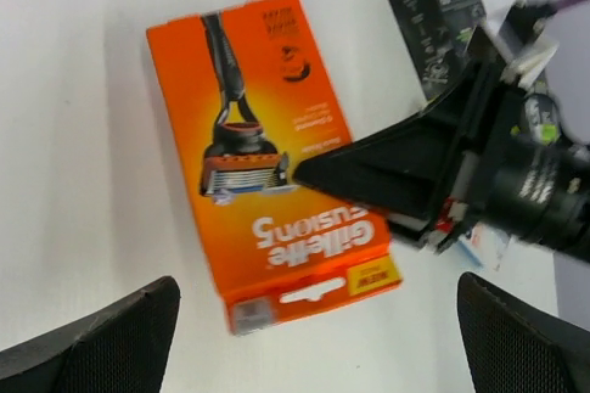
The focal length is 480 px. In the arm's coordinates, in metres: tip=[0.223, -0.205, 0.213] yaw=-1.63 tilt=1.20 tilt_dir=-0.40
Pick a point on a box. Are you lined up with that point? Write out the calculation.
Box: pixel (293, 253)
Where the gripper would land if lowered vertically: (107, 301)
Offset right in the picture ≈ 0.059 m
Offset up in the picture ≈ 0.024 m
Picture right, in the arm's axes = (cos(yaw), sin(yaw)) = (cos(-1.63), sin(-1.63)) = (-0.059, -0.998)
Picture up, in the arm's axes = (-sin(yaw), cos(yaw)) = (0.998, -0.059)
Move = offset right * picture right + offset up * picture up = 0.059 * (-0.059, -0.998) + 0.024 * (0.998, -0.059) = (0.020, -0.060) m
Target = tip + move = (0.223, -0.205) + (0.020, -0.060) = (0.243, -0.265) m
Distance to move = sqrt(0.020^2 + (-0.060)^2) = 0.063 m
Lined up (within 0.02 m)? 0.063 >= 0.02, so no
